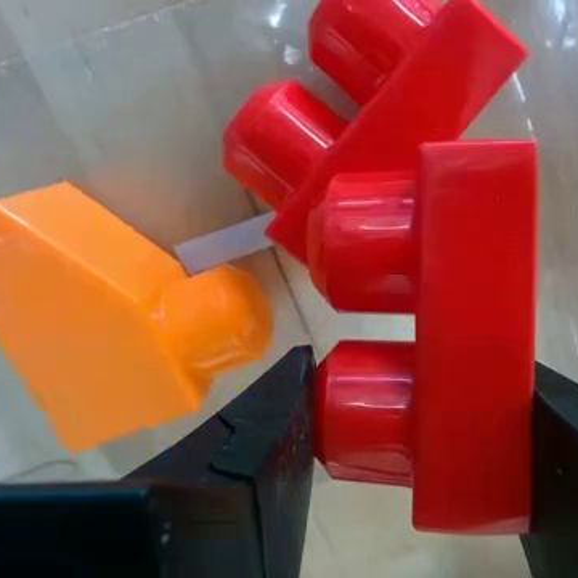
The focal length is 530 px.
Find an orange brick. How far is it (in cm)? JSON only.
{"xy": [93, 323], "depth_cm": 12.1}
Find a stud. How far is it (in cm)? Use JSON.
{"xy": [362, 416], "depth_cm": 8.9}
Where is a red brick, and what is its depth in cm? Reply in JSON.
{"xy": [469, 323], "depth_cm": 8.2}
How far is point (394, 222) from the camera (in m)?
0.087
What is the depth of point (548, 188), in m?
0.144
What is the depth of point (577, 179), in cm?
14.3
